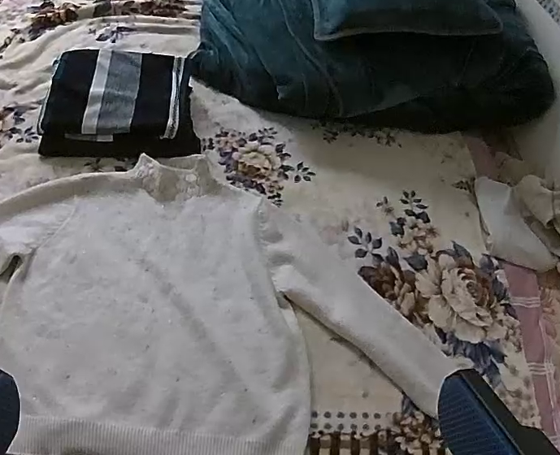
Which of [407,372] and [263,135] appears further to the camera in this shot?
[263,135]

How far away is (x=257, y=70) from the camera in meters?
1.01

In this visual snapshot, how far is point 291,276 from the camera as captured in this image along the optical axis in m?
0.80

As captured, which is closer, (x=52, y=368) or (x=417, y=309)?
(x=52, y=368)

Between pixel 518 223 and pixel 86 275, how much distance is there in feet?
2.75

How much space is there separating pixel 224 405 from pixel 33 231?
0.42 meters

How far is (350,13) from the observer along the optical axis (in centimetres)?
89.7

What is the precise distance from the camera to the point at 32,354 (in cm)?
63.1

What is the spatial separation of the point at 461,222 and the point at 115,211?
26.33 inches

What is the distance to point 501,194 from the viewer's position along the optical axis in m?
1.00

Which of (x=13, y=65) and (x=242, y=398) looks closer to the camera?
(x=242, y=398)

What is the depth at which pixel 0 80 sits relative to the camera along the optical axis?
3.104ft

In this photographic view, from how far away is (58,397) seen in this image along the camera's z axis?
1.977 feet

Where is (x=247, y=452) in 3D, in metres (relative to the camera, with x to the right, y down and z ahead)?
(-0.038, 0.299, 0.616)

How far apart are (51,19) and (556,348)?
1.39 meters

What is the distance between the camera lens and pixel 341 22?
0.90m

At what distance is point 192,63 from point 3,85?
0.43m

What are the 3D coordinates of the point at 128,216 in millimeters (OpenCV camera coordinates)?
(-257, -19, 818)

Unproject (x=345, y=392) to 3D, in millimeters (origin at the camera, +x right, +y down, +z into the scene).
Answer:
(100, 241, 699)

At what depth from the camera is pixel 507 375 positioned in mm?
772

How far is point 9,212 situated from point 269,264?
45.9 cm
